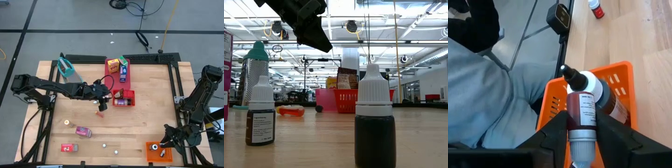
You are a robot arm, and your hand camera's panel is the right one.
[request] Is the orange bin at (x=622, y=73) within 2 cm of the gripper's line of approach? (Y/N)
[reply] N.
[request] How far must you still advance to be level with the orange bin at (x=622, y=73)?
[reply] 7.2 cm.
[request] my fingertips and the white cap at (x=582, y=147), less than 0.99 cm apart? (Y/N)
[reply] N.
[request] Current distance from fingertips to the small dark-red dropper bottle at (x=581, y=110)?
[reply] 1.5 cm.
